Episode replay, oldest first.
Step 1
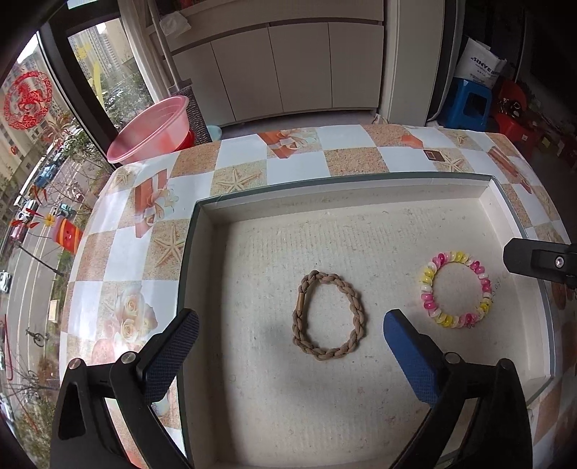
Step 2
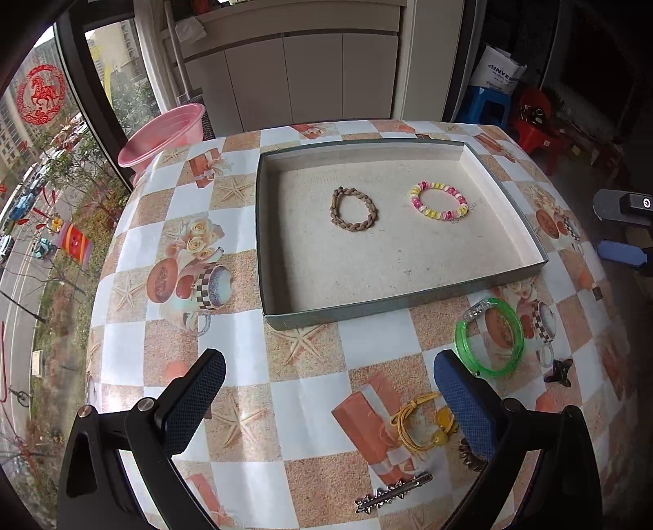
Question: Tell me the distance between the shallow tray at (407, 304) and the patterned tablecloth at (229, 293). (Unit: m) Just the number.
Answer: 0.161

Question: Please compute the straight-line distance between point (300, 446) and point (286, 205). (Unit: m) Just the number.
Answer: 0.238

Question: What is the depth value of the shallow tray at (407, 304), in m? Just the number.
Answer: 0.201

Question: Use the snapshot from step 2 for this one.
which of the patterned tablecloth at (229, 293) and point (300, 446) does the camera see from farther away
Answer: patterned tablecloth at (229, 293)

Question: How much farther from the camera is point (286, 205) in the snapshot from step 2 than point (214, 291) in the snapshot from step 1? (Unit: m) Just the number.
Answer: 0.105

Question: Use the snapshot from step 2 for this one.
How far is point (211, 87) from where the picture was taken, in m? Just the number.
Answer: 0.900

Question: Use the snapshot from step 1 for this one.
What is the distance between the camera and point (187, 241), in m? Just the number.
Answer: 0.151

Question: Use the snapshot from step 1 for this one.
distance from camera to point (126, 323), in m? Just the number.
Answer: 0.153

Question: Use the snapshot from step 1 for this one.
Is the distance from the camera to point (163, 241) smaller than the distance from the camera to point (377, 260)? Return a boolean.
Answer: false

